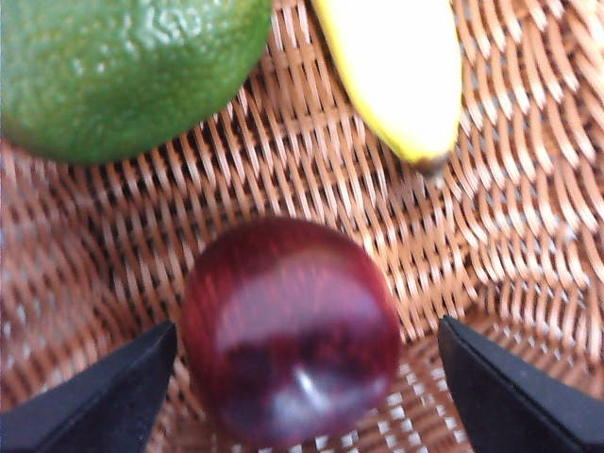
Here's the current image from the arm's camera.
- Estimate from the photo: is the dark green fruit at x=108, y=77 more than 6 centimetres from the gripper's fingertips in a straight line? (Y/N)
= Y
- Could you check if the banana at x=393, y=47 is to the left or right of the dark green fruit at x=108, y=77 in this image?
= right
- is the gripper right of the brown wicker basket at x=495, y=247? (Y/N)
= N
